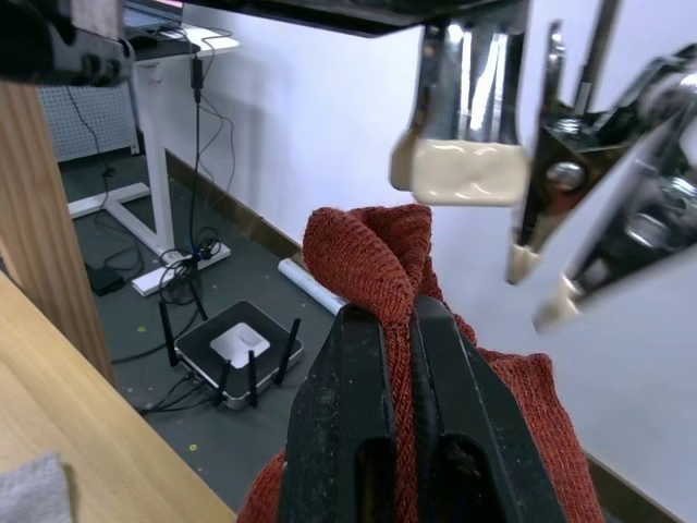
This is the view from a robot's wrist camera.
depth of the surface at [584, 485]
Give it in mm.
81 millimeters.

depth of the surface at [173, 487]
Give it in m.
0.230 meters.

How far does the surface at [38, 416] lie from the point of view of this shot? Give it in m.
0.246 meters.

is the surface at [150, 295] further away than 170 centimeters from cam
No.

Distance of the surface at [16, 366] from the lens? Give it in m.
0.270 meters.

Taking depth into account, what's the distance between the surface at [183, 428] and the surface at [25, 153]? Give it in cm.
70.7 centimeters.

